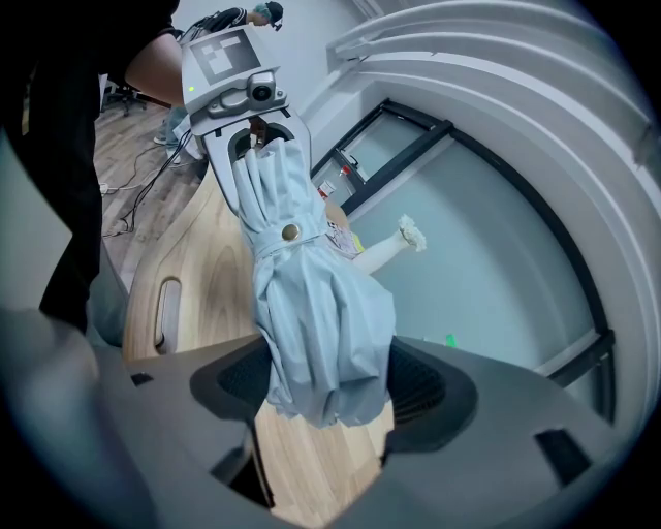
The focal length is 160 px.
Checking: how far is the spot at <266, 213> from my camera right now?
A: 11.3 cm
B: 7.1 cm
A
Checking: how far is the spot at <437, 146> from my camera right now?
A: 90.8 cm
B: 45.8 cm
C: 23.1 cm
A
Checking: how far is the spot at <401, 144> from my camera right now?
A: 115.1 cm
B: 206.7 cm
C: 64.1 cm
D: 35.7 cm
A
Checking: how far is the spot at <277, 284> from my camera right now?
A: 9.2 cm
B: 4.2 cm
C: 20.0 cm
A
